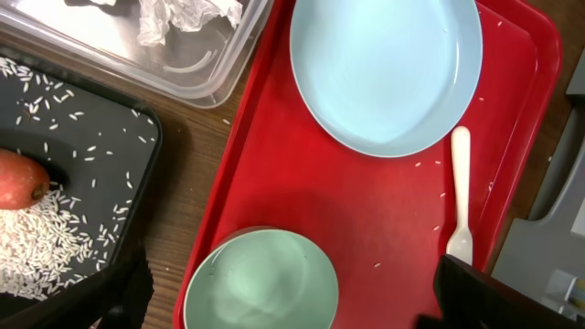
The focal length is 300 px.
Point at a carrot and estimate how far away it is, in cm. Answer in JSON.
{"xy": [19, 178], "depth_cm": 19.5}
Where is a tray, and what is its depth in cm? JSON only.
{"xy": [366, 265], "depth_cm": 29.7}
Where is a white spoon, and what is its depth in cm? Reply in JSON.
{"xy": [460, 197], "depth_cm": 30.6}
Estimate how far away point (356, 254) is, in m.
0.294
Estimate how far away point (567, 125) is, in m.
0.341
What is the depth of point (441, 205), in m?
0.310
